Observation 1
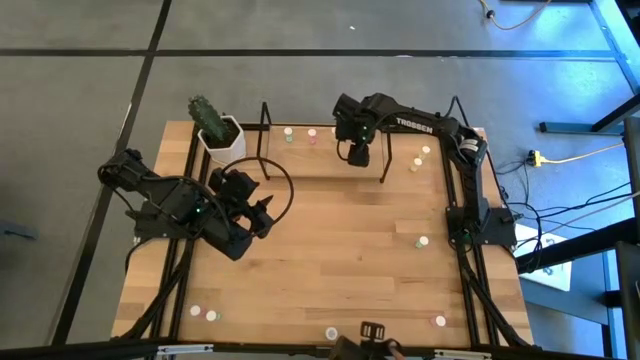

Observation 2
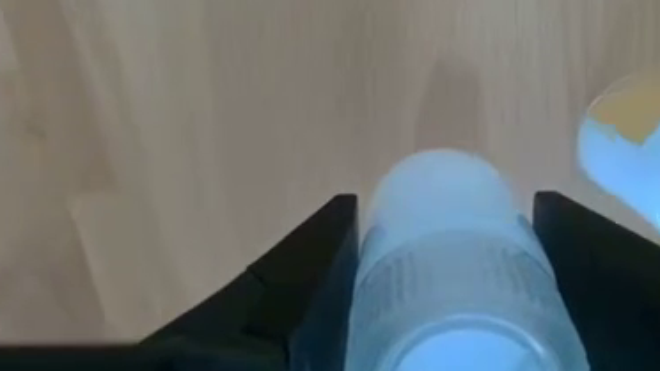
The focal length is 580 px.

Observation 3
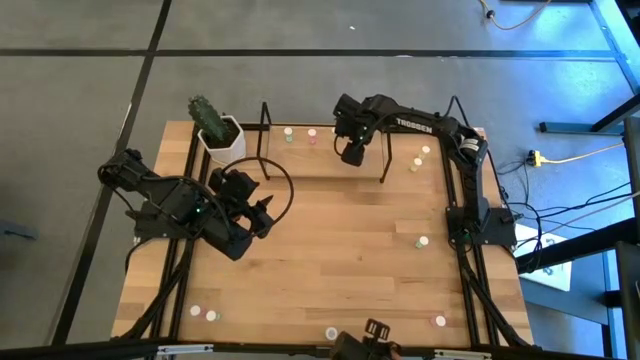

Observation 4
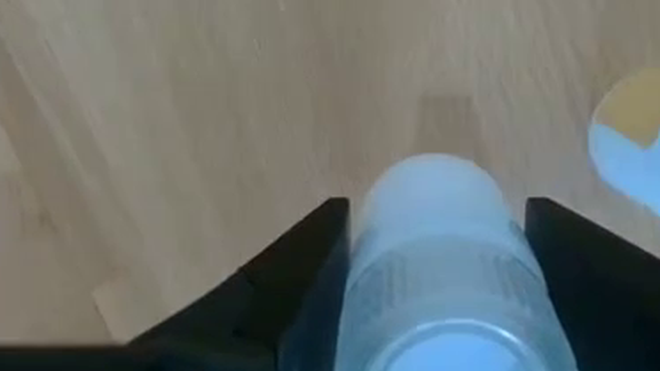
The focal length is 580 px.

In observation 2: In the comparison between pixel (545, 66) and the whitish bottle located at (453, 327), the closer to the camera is the whitish bottle located at (453, 327).
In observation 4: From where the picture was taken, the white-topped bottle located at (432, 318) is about 7.0 centimeters away.
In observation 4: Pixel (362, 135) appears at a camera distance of 15.0 centimeters.
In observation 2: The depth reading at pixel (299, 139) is 16.0 centimeters.
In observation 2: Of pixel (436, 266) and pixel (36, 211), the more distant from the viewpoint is pixel (36, 211).
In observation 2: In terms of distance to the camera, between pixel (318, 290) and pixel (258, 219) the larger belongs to pixel (258, 219).
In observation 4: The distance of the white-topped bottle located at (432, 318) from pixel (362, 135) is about 8.5 centimeters.
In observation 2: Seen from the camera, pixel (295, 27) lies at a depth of 14.9 centimeters.
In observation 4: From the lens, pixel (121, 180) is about 15.6 centimeters away.
